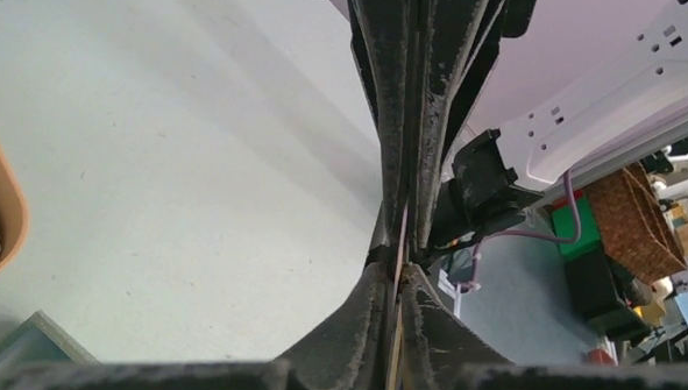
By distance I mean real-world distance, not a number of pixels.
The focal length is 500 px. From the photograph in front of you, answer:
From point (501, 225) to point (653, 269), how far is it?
0.510m

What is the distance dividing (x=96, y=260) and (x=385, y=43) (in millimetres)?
259

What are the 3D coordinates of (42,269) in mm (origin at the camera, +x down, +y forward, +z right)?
(41, 291, -164)

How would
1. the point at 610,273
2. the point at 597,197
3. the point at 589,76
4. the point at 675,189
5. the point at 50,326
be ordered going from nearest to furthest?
the point at 50,326 < the point at 589,76 < the point at 610,273 < the point at 597,197 < the point at 675,189

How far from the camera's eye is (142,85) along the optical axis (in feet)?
1.306

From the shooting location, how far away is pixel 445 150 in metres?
0.147

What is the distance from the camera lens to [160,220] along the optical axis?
354 millimetres

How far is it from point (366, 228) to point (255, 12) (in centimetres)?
25.8

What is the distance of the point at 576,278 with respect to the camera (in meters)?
0.821

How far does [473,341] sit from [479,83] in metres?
0.102

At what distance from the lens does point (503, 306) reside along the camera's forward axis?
2.078ft

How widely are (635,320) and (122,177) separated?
0.801 meters

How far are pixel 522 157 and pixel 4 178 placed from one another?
1.249 ft

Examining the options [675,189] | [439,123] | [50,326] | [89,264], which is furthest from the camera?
[675,189]

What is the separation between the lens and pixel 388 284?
123 millimetres

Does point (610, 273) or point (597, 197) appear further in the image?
point (597, 197)

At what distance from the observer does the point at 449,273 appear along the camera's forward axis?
1.904ft

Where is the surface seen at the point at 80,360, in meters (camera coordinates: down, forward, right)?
(0.086, 0.272, -0.135)

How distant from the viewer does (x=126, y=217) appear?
1.111 feet

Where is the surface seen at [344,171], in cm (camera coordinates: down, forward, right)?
(-2.4, 53.0, 0.2)

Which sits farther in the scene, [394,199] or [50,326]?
[50,326]

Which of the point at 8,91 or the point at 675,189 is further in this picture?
the point at 675,189

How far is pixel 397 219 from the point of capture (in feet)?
0.434
